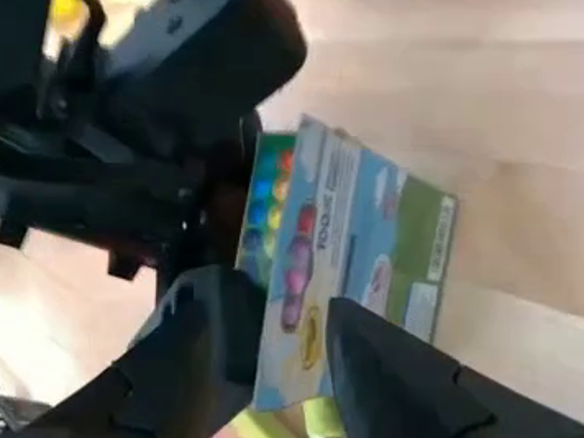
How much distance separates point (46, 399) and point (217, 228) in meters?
0.30

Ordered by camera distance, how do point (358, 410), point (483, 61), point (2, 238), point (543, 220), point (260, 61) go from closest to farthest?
point (358, 410)
point (260, 61)
point (2, 238)
point (543, 220)
point (483, 61)

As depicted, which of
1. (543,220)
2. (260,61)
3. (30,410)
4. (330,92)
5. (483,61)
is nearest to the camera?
(260,61)

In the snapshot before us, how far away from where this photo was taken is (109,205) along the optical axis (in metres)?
0.17

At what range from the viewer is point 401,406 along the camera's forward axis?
0.243ft

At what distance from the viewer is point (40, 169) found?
0.15 meters

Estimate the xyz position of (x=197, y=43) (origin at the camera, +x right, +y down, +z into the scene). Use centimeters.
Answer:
(-2.5, -4.7, 14.1)

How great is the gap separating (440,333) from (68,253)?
296 millimetres

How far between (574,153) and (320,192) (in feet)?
0.35

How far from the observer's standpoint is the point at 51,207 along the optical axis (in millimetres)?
161

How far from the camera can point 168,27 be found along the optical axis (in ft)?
0.49

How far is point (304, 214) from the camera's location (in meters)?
0.14

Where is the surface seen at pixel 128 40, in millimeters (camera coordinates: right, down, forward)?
(-50, -55, 159)

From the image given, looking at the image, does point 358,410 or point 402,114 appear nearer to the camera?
point 358,410

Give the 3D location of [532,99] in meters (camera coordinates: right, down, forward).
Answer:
(0.089, -0.045, 0.214)

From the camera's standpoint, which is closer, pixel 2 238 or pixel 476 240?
pixel 2 238

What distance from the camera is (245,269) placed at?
5.70 inches

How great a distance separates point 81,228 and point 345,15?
176 mm

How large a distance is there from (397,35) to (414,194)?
0.10m

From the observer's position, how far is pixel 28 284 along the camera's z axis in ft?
1.41

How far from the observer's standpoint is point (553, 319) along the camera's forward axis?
0.645 feet

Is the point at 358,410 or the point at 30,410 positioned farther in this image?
the point at 30,410

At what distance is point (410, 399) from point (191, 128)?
11.2 cm
